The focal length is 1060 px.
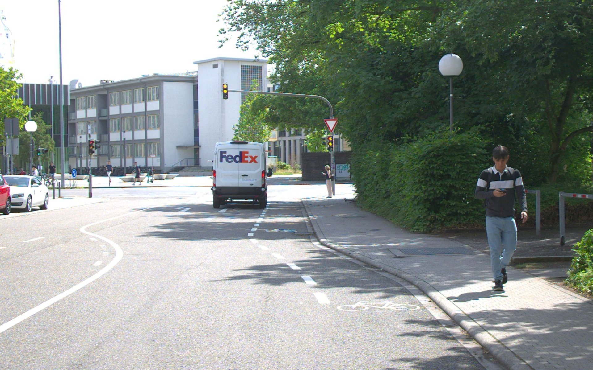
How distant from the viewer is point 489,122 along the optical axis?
27.9 m

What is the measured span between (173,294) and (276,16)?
109 feet

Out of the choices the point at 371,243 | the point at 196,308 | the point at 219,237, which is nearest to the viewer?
the point at 196,308

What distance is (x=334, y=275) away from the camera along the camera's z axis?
15102mm

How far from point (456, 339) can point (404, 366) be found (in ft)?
4.42

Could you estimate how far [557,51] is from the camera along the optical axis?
23587 millimetres

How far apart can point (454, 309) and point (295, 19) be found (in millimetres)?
31046

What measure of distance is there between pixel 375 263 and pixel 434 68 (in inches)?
500

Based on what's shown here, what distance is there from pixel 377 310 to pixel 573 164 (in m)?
19.8

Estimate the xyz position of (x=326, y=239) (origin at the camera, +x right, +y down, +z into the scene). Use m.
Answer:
(0.68, 1.25, 22.85)

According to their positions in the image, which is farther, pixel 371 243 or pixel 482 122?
pixel 482 122

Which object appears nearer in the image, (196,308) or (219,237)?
(196,308)

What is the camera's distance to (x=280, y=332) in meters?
9.83

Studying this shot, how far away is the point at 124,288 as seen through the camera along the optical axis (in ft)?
44.2

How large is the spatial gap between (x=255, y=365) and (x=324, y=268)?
26.4ft

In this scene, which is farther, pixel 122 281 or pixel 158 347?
pixel 122 281

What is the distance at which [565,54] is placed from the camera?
23.6 meters

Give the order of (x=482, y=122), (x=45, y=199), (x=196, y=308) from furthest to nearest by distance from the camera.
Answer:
(x=45, y=199) > (x=482, y=122) > (x=196, y=308)

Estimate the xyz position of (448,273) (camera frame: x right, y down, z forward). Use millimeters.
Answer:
(2130, 1271, 14603)

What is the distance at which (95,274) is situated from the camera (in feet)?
49.7

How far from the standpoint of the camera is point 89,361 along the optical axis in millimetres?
8370

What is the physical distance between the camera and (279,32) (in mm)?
47169

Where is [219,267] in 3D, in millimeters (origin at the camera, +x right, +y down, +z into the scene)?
(-1148, 1323, 16245)
